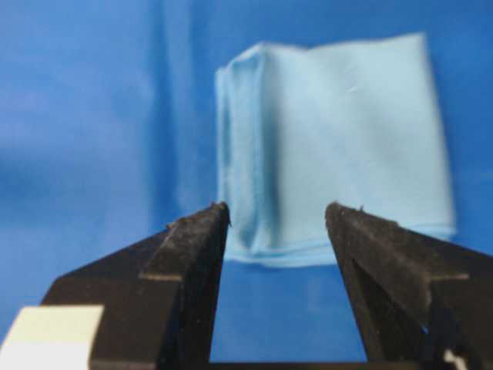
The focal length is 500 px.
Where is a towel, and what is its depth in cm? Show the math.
Location: (322, 125)
Opposite edges: (218, 160), (444, 139)
Apparent size = √((444 - 218)² + (160 - 139)²) = 227 px
Actual size ≈ 15.1 cm
Depth = focal length · actual size / apparent size = 500 · 15.1 / 227 = 33.3 cm
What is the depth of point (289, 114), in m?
0.34
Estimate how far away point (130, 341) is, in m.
0.07
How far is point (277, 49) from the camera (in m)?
0.35
